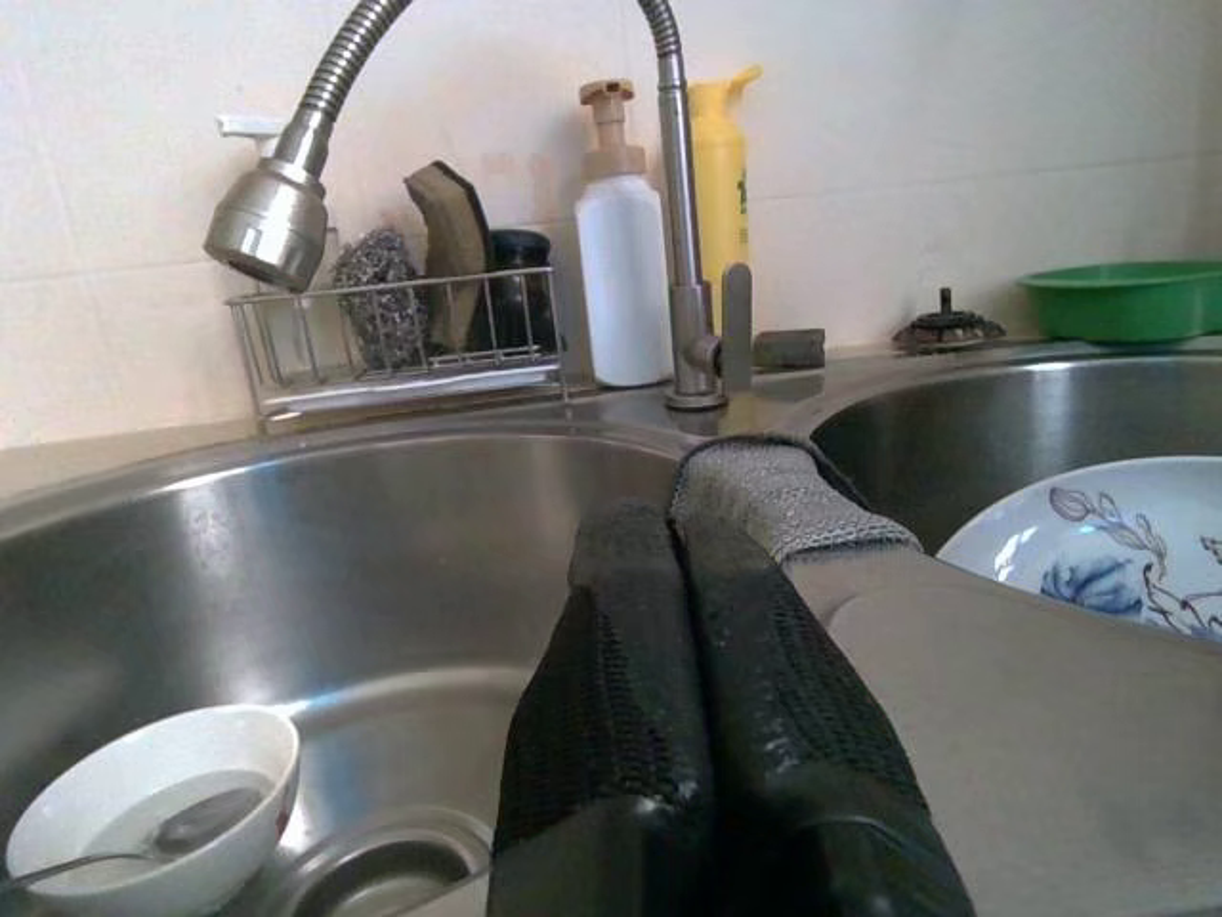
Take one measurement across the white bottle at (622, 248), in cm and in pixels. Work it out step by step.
True size ≈ 19.1 cm
Opposite edges: (605, 80), (637, 384)
Size in pixels = sqrt((637 - 605)^2 + (384 - 80)^2) = 306 px
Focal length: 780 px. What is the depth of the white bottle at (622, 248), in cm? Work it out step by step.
Distance from the camera = focal length * true size / size in pixels = 780 * 19.1 / 306 = 48.7 cm
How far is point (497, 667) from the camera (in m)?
0.493
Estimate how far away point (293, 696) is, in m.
0.462
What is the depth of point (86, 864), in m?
0.351
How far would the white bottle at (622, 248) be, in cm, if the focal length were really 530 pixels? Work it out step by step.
Distance from the camera = focal length * true size / size in pixels = 530 * 19.1 / 306 = 33.1 cm
